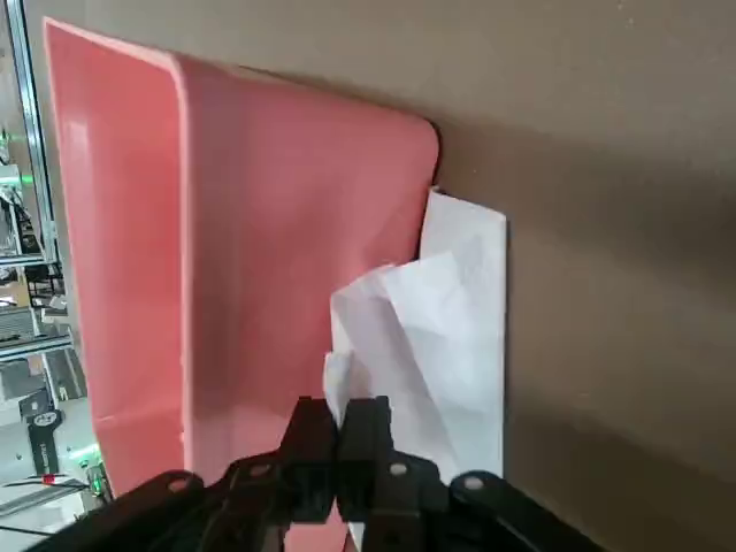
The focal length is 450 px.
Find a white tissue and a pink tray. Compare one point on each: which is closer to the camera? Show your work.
White tissue: pixel (418, 327), depth ≈ 17.9 cm
Pink tray: pixel (231, 192), depth ≈ 11.9 cm
Compare the depths: 11.9 < 17.9
Answer: pink tray
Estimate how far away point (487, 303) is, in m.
0.169
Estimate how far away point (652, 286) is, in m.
0.126
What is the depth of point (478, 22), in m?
0.156
